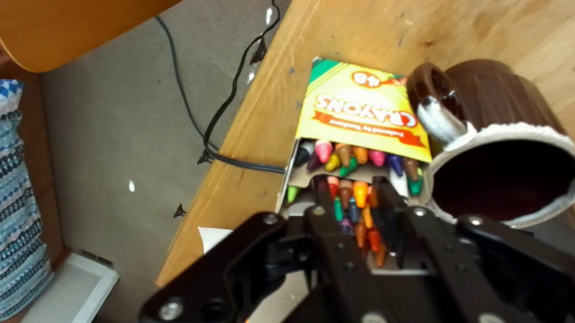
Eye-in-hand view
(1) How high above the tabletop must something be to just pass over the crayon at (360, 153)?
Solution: About 3.7in.
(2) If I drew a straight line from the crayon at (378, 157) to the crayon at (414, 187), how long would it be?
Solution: About 0.9in.
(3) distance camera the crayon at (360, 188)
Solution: About 6.6in.
